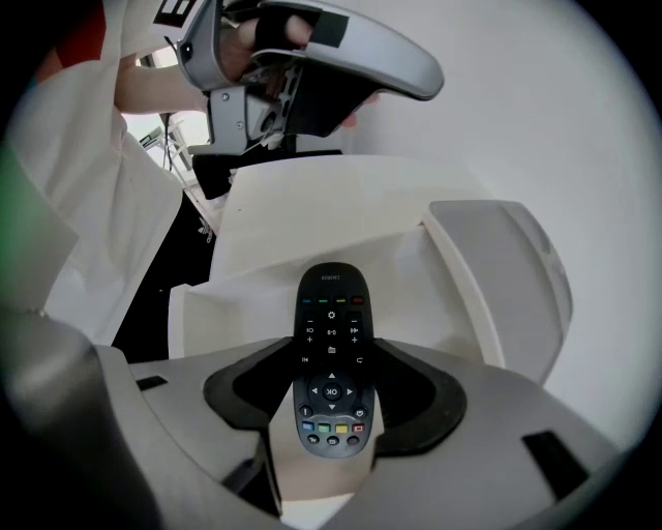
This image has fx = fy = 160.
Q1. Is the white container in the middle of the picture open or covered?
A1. Open at the top

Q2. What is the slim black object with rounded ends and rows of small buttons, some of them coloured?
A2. It is a remote control.

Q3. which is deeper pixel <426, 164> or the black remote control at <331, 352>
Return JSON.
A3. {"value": "pixel <426, 164>"}

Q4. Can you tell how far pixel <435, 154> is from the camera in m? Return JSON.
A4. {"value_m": 0.454}

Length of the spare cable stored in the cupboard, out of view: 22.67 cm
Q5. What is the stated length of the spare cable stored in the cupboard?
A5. The spare cable is stated to be 22.67 cm long.

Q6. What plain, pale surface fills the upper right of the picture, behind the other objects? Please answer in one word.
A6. Wall

